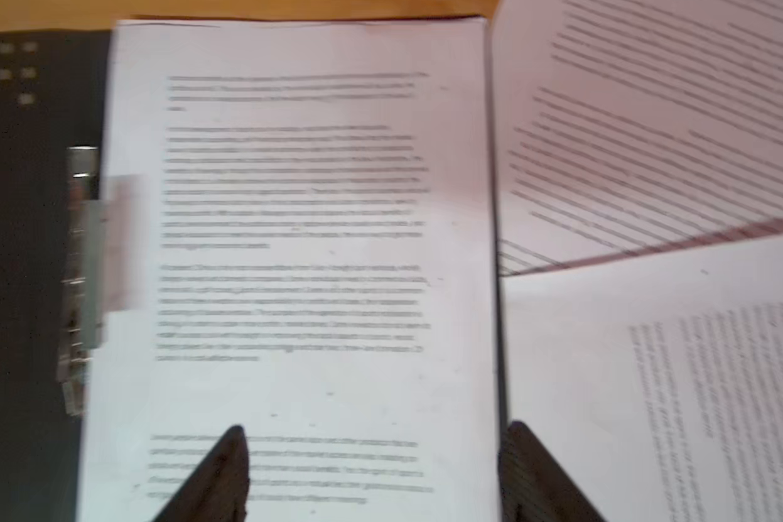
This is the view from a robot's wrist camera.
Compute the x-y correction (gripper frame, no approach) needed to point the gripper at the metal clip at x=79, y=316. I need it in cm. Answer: left: 15.8 and down: 6.6
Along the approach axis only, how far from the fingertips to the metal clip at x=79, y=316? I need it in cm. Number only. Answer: 11.8
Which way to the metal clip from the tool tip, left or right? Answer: left
